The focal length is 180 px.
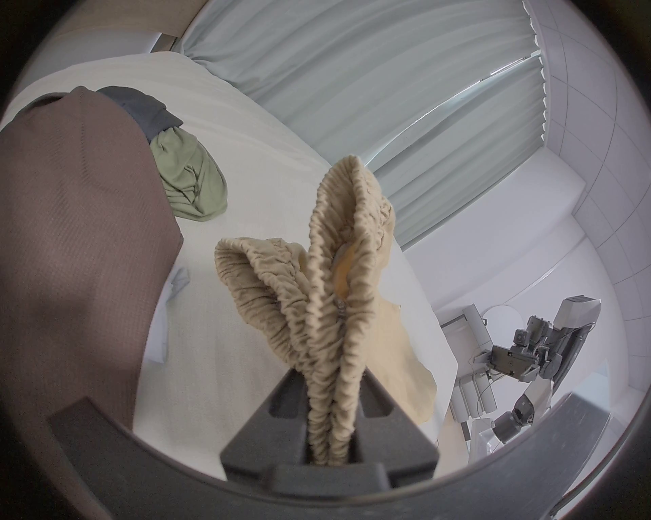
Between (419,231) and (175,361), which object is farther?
(419,231)

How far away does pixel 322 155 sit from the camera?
110.4 centimetres

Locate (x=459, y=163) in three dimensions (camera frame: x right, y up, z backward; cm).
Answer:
(127.0, 91.9, -127.1)

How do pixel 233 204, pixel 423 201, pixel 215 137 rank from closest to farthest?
pixel 233 204 → pixel 215 137 → pixel 423 201

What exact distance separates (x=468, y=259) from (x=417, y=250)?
643 mm

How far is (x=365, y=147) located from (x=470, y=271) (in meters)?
1.77

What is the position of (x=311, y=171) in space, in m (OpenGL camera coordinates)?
(-0.051, 0.341, -0.625)

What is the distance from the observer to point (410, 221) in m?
1.83

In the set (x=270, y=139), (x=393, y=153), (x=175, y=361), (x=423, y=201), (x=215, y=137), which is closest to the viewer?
(x=175, y=361)

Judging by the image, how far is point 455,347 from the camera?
1963mm

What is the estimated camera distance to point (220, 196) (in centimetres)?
18.7

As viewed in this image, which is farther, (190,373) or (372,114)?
(372,114)

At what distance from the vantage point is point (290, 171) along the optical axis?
0.45 meters

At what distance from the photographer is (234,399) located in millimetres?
109

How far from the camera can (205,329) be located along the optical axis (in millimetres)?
126

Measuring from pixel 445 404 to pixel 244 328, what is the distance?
0.71m

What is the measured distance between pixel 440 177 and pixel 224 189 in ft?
6.10

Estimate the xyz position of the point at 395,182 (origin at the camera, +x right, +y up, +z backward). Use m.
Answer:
(0.608, 0.679, -1.393)

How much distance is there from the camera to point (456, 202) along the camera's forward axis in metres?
1.68

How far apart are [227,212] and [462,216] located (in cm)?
243.3

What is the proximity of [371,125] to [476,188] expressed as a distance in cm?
153.9

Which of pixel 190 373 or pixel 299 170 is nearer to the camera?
pixel 190 373

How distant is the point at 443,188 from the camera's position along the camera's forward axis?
151.1cm
